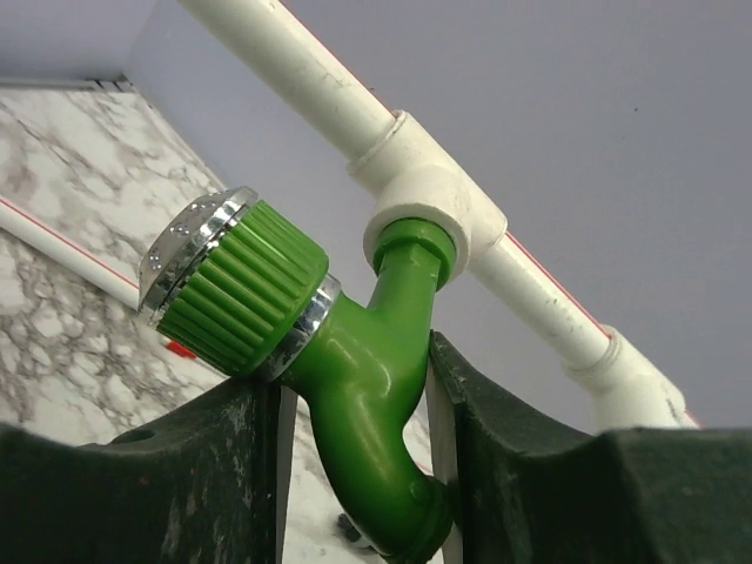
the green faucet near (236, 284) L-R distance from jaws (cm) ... 2 left
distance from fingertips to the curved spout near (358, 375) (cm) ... 4
